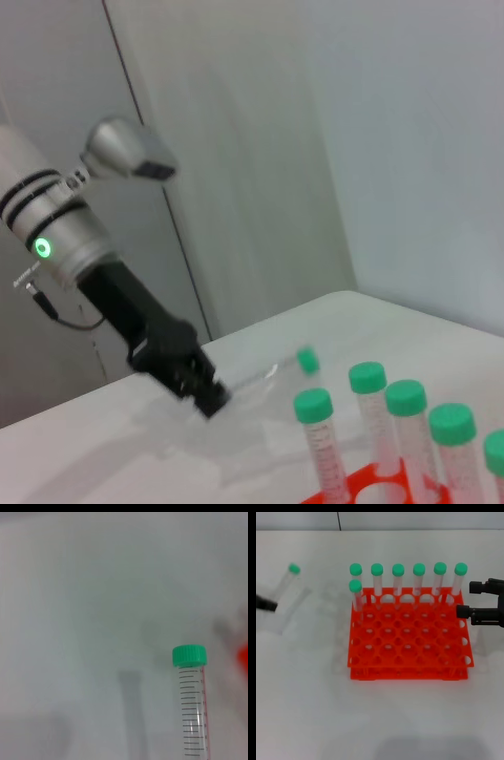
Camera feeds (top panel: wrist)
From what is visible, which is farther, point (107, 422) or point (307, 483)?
point (107, 422)

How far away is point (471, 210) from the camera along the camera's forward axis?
1.940ft

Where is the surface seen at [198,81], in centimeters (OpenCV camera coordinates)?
(-10.2, -32.5, 122.6)

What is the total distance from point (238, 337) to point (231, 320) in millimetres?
699

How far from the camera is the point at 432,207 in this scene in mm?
644

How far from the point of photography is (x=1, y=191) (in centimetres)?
50.0

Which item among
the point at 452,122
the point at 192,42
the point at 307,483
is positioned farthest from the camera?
the point at 192,42

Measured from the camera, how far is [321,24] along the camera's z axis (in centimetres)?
71.6

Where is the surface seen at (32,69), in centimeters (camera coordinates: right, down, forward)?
(-48.7, -40.7, 146.8)

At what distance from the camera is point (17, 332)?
1.55m

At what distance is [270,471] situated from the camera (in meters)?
0.51

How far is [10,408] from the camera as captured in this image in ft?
5.20

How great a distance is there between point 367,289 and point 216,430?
316 mm

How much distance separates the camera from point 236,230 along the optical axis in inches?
51.07

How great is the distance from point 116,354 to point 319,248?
0.76 meters

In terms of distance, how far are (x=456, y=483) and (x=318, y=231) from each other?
0.72 meters

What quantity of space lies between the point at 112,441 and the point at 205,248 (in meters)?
0.88

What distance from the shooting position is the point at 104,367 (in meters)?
1.59

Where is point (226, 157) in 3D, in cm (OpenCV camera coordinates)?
(-4.9, -18.1, 122.8)

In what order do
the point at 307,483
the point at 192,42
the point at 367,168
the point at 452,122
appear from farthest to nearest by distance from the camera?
the point at 192,42
the point at 367,168
the point at 452,122
the point at 307,483

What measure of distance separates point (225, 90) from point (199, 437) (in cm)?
70.4

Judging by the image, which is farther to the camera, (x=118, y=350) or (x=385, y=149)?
(x=118, y=350)

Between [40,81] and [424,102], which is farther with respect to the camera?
[40,81]
